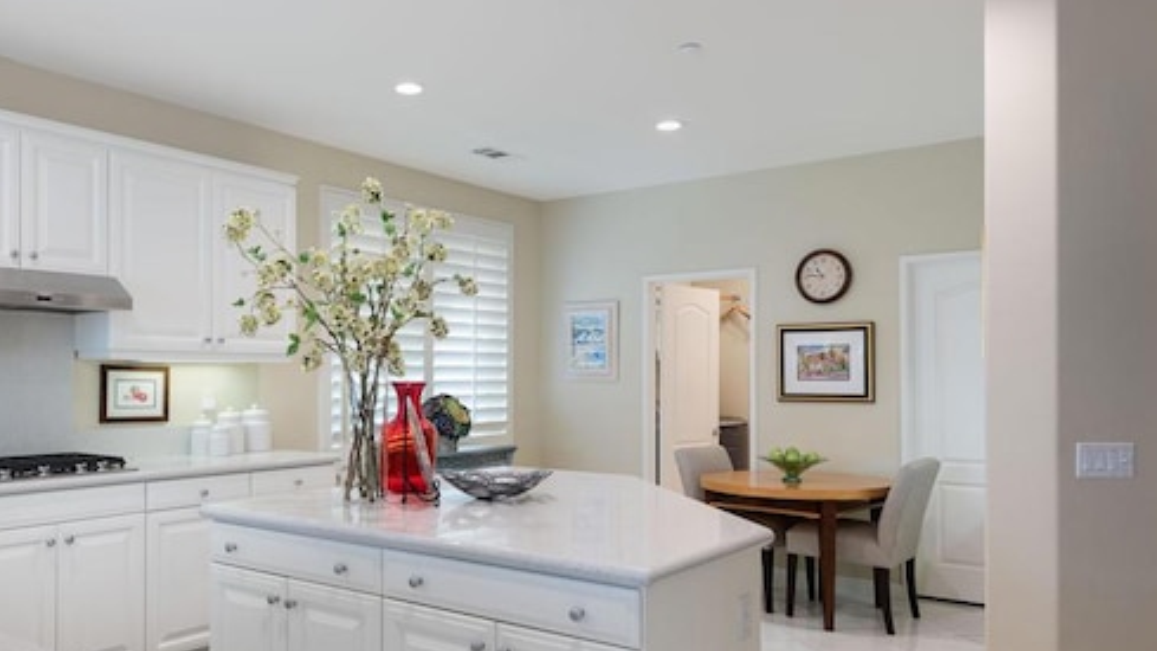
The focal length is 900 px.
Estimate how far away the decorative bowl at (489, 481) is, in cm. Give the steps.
Endpoints: (440, 477), (551, 474)
Real size ≈ 34.6 cm
Size in the image = √((551 − 440)² + (477 − 474)²) = 111 px
Distance = focal length × real size / size in the image = 900 × 34.6 / 111 = 280.5 cm
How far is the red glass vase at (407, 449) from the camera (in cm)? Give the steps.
Endpoints: (409, 380), (407, 501)
Real size ≈ 37.8 cm
Size in the image = √((409 − 407)² + (501 − 380)²) = 121 px
Distance = focal length × real size / size in the image = 900 × 37.8 / 121 = 281.2 cm
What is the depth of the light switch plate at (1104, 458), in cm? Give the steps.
Endpoints: (1074, 460), (1134, 460)
Real size ≈ 20.1 cm
Size in the image = 1134 − 1074 = 60 px
Distance = focal length × real size / size in the image = 900 × 20.1 / 60 = 301.5 cm
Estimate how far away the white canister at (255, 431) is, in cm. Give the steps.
Endpoints: (255, 404), (259, 452)
Real size ≈ 25.4 cm
Size in the image = √((259 − 255)² + (452 − 404)²) = 48 px
Distance = focal length × real size / size in the image = 900 × 25.4 / 48 = 476.2 cm
